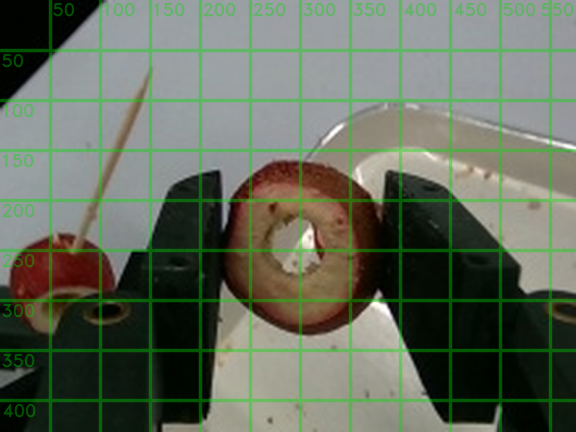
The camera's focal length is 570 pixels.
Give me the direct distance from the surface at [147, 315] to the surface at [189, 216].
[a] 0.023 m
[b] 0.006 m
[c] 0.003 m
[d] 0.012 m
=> a
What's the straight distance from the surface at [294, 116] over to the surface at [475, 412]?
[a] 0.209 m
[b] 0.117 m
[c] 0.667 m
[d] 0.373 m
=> a
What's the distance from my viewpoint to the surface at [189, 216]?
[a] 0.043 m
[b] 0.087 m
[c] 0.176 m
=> b
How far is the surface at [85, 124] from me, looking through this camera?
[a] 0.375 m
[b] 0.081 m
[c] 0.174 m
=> a
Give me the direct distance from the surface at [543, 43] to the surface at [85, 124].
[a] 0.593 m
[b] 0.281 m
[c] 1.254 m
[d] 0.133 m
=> b
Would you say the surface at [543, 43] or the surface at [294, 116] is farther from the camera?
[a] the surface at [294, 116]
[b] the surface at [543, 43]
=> a
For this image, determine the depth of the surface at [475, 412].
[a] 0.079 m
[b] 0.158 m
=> a
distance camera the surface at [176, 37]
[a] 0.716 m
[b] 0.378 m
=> b
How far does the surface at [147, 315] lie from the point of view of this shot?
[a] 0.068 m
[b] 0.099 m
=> a
